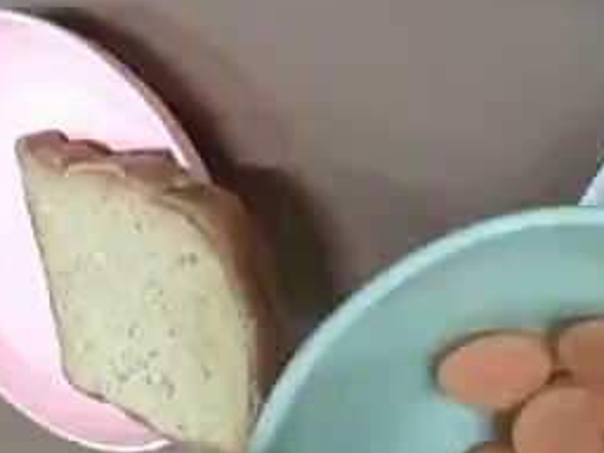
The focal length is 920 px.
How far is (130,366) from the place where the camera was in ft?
1.19

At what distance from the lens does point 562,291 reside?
16.8 cm

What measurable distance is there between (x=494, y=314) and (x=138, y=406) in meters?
0.23

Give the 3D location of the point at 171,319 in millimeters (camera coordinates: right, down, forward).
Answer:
(-47, 34, 329)

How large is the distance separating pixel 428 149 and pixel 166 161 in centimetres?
9.4

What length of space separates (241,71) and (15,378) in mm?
209

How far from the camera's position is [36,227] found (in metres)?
0.38

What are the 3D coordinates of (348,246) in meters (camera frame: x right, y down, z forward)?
(0.017, 0.007, 0.335)

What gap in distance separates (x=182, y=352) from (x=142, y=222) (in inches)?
1.95

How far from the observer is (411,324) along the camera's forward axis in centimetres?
16.6

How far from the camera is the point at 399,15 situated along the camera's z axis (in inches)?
11.41

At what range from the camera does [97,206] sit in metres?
0.34

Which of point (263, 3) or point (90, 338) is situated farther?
point (90, 338)

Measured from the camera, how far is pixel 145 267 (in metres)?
0.33

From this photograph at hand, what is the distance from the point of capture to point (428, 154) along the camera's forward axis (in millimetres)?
303

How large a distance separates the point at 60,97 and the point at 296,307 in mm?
130

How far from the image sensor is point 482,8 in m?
0.28

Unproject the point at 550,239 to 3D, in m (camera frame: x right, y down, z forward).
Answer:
(0.041, 0.002, 0.151)

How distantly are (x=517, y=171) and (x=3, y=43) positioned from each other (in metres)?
0.21
